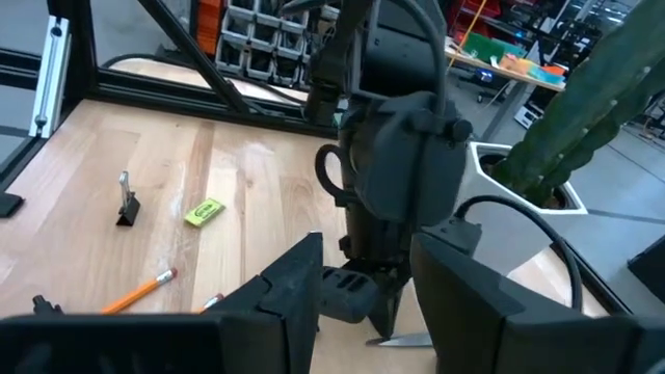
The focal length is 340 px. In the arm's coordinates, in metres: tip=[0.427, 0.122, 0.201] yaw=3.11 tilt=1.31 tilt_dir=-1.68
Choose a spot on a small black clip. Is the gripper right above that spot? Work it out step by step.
Small black clip: pixel (130, 207)
Going straight down, the gripper lands: below the image
Gap right in the image ≈ -0.177 m
Gap up in the image ≈ 0.190 m
Image right, in the arm's axes = (cos(yaw), sin(yaw)) = (cos(3.11), sin(3.11)) = (-1.000, 0.032)
Image up, in the arm's axes = (-sin(yaw), cos(yaw)) = (-0.032, -1.000)
Move = gap right * image right + gap up * image up = -0.177 * (-1.000, 0.032) + 0.190 * (-0.032, -1.000) = (0.171, -0.196) m
Target = tip + move = (0.427, 0.122) + (0.171, -0.196) = (0.598, -0.074) m
Distance to move = sqrt(0.171^2 + (-0.196)^2) = 0.260 m
Lined up (within 0.02 m)? 0.260 >= 0.02, so no
